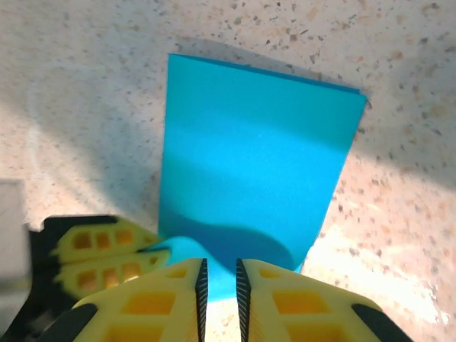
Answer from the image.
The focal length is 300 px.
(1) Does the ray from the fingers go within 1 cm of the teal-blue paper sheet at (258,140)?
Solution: no
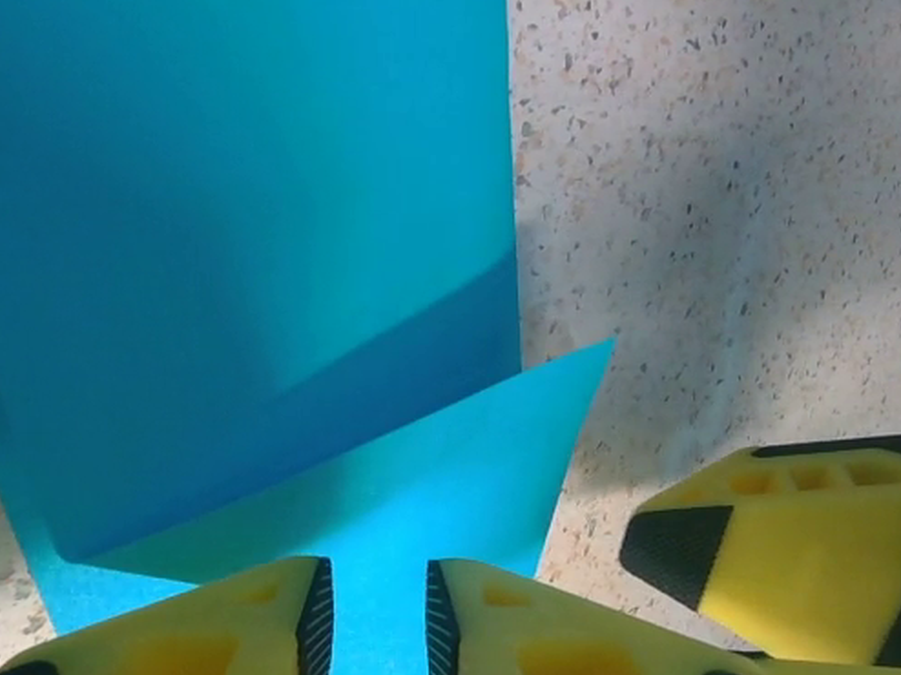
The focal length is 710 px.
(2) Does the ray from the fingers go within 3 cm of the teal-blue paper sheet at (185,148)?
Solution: no
